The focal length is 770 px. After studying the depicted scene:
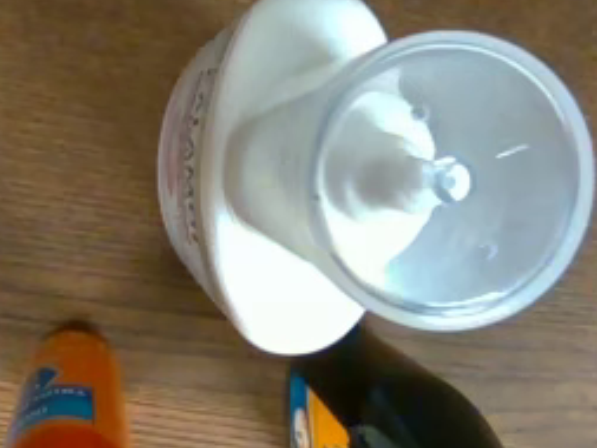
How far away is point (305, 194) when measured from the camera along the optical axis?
7.9 centimetres

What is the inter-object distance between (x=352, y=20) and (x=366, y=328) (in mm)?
127

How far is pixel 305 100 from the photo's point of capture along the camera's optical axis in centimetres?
8.5

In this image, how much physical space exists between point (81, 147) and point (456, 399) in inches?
4.54

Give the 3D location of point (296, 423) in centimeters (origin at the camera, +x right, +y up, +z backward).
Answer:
(-0.2, -5.5, -21.8)

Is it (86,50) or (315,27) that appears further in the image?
(86,50)

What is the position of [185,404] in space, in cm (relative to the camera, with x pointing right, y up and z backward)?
(-3.3, -5.2, -22.3)

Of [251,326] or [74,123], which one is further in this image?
[74,123]

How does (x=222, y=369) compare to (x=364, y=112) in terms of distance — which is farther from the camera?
(x=222, y=369)

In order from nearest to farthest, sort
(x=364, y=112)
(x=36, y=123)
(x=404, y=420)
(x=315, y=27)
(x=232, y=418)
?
(x=364, y=112) → (x=315, y=27) → (x=404, y=420) → (x=36, y=123) → (x=232, y=418)

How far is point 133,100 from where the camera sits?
0.211 meters

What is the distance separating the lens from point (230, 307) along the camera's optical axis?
0.126m

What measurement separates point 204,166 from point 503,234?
2.25 inches

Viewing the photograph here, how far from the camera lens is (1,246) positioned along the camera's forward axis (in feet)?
0.673

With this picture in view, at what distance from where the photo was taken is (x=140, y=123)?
0.212 meters

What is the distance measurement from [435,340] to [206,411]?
0.071m

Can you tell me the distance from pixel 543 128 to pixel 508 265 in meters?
0.014

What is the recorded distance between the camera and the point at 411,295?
0.080 m

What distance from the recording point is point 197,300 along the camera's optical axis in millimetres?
221

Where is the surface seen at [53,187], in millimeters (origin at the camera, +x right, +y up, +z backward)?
(-69, 10, -207)

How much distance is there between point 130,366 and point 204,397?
23 mm

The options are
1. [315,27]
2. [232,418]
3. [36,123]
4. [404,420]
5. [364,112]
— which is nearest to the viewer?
[364,112]

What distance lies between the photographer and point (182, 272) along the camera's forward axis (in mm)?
219
